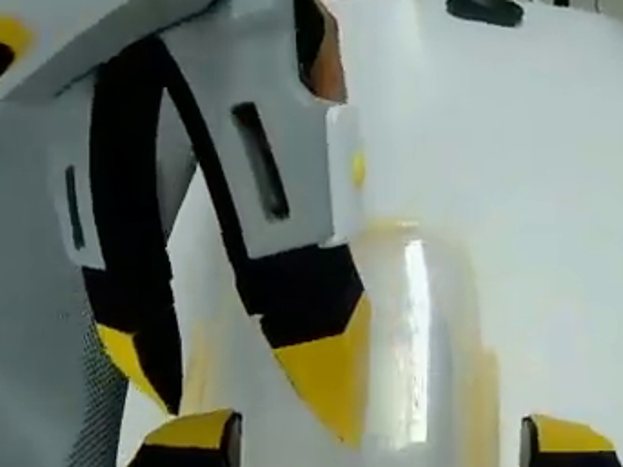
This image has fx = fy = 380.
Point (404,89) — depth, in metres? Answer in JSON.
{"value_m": 0.331}
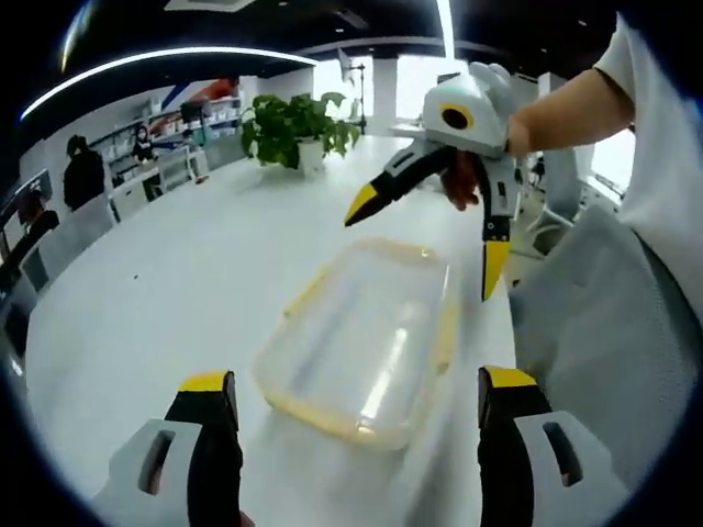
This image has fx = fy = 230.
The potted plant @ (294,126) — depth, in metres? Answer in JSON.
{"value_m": 0.552}
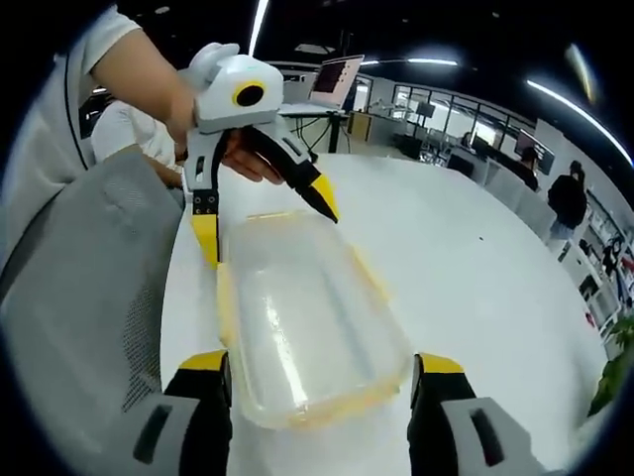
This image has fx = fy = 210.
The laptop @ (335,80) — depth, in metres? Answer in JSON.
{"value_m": 0.592}
